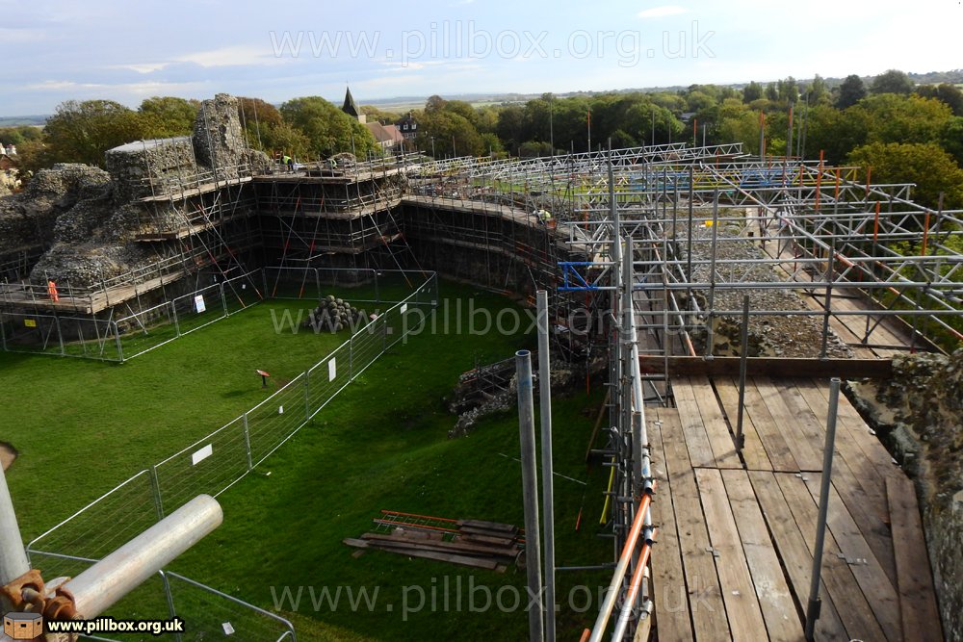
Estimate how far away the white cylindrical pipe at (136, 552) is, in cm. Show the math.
Endpoints: (75, 604), (222, 507)
Physical size ≈ 40.3 cm
Apparent size = √((222 - 75)² + (604 - 507)²) = 176 px
Focal length ≈ 660 px
Distance from the camera = focal length · physical size / apparent size = 660 · 40.3 / 176 = 151.1 cm
